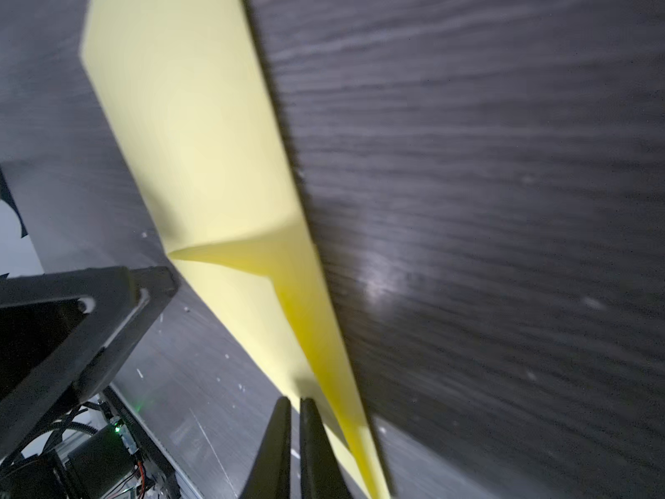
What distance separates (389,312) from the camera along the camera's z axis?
0.080 meters

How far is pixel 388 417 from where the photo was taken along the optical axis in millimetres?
93

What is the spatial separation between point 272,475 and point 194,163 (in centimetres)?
8.6

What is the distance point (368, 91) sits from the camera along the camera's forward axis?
0.063m

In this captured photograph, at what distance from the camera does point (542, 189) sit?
0.180ft

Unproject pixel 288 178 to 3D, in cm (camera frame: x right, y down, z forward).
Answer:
(-1.3, -1.9, 7.8)

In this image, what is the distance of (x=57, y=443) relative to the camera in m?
0.294

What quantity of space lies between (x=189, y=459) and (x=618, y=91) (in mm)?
332

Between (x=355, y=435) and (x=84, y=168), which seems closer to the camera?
(x=355, y=435)

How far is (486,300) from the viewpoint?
0.217 ft

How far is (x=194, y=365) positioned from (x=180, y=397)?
0.191ft

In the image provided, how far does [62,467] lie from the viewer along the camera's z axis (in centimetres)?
27.1

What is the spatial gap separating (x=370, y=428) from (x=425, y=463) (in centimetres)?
1.8

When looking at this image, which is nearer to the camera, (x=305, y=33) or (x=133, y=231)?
(x=305, y=33)

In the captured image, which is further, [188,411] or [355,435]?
[188,411]

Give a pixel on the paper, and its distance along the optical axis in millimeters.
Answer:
(195, 151), 85 millimeters

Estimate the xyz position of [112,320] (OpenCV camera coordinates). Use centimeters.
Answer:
(-8.6, 2.6, 9.9)

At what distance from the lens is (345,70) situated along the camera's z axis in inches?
2.49
